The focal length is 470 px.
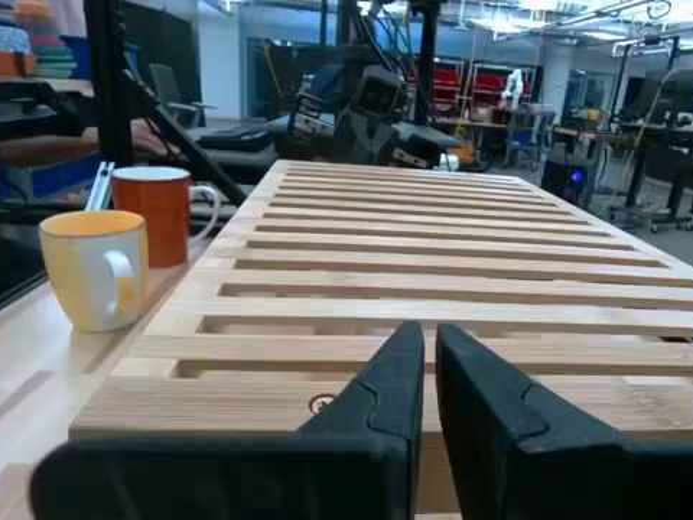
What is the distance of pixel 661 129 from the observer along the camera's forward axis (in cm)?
399.3

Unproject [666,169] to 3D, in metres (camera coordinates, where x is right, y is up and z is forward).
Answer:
(3.099, 0.877, 4.258)

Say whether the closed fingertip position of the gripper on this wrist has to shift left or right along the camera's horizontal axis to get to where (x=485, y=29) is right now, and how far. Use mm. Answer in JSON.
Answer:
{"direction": "right", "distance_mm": 1356}

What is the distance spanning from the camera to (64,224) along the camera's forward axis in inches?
18.12

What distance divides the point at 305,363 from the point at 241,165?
1.11 meters

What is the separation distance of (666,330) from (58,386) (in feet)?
1.28

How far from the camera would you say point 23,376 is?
368 millimetres

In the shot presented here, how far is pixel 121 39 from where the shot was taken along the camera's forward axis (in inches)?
25.36

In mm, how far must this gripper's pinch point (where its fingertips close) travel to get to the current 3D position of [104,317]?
428

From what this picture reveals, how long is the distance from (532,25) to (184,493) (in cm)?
524.2

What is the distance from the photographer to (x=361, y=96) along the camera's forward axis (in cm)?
57.4

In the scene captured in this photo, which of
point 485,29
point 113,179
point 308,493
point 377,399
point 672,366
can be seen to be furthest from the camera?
point 485,29

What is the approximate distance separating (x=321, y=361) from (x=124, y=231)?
369 mm

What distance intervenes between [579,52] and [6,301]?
202.90 inches

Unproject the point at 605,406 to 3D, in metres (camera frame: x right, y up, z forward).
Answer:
(0.070, -0.040, 0.121)

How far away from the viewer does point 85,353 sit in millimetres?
405

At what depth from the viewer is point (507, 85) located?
4483 millimetres

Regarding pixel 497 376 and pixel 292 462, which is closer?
pixel 292 462

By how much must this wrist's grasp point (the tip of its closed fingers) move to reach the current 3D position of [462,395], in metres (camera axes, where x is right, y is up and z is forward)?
(0.001, -0.005, -0.027)

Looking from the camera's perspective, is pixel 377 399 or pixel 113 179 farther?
pixel 113 179

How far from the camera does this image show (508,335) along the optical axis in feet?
0.56

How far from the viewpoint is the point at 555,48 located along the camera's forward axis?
4.44 metres

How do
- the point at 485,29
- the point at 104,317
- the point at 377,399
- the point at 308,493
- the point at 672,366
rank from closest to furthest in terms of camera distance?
1. the point at 308,493
2. the point at 377,399
3. the point at 672,366
4. the point at 104,317
5. the point at 485,29

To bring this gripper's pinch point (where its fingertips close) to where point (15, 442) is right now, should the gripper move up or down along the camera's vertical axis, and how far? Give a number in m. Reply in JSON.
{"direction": "down", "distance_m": 0.093}

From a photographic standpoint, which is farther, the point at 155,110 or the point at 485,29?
the point at 485,29

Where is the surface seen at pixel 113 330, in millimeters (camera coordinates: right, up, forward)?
(-218, -66, 456)
